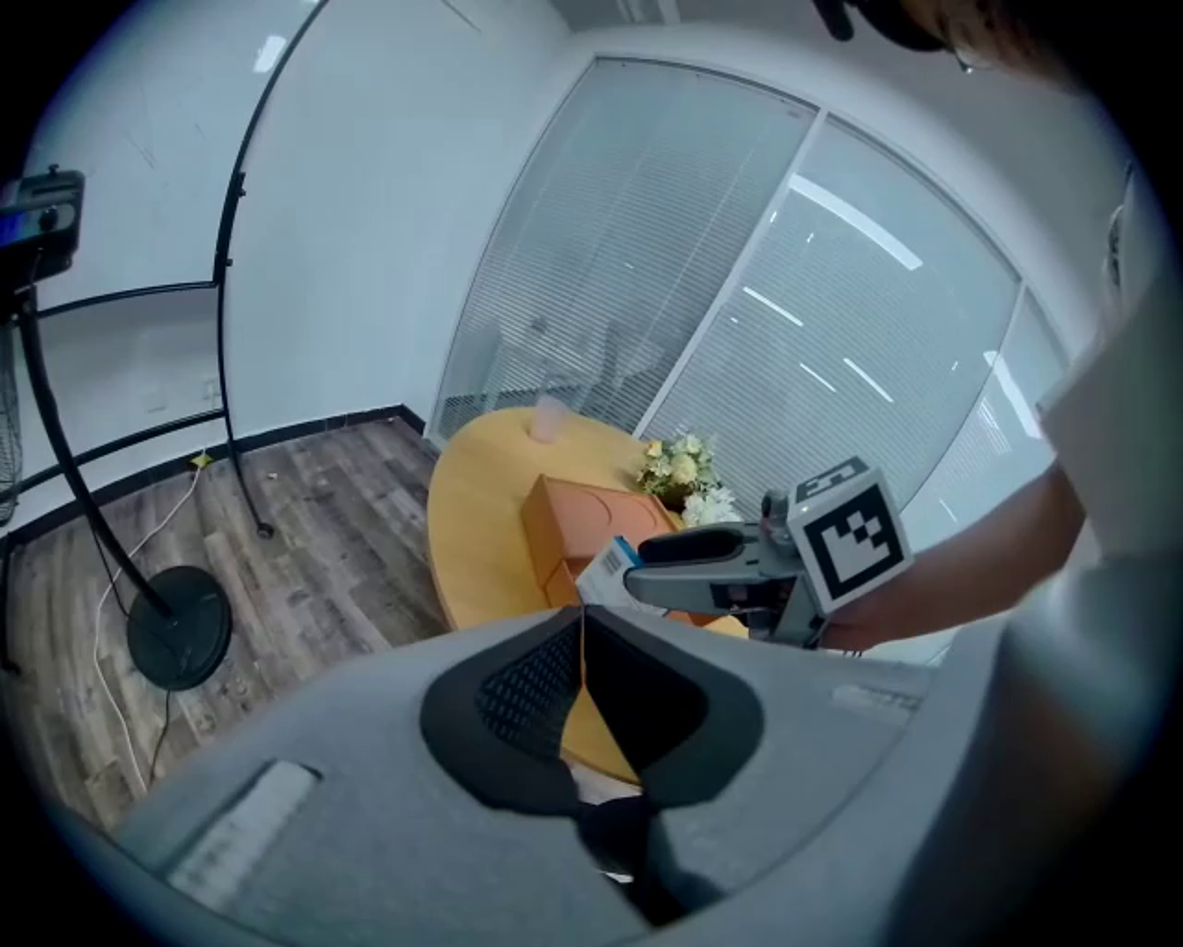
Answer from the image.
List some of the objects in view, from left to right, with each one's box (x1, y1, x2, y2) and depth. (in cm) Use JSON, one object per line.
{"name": "orange cardboard box", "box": [521, 475, 677, 607], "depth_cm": 36.4}
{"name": "clear plastic cup", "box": [529, 394, 567, 444], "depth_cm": 63.5}
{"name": "white flower bouquet", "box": [638, 433, 739, 525], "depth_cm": 61.6}

